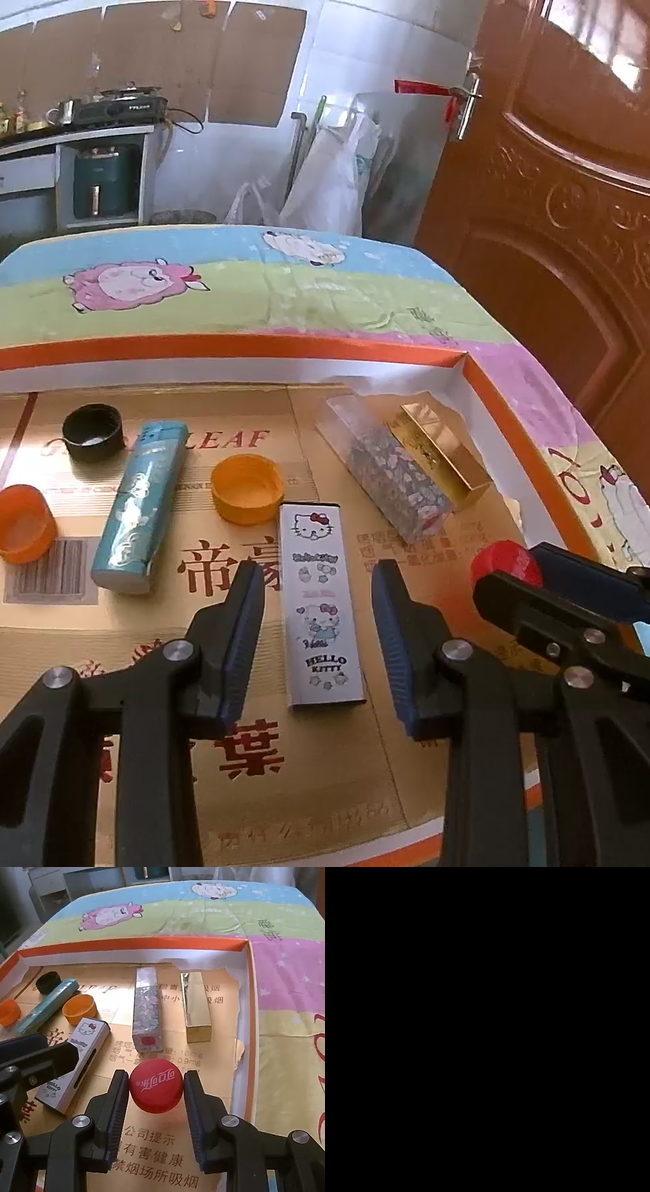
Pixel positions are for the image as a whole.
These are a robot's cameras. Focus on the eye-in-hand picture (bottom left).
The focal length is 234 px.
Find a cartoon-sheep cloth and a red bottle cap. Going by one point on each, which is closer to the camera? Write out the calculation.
Cartoon-sheep cloth: pixel (313, 984), depth ≈ 19.1 cm
Red bottle cap: pixel (157, 1091), depth ≈ 11.6 cm
Depths: 11.6 < 19.1
Closer: red bottle cap
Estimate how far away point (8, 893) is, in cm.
203.9
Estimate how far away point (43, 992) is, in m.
0.240
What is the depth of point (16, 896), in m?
2.136
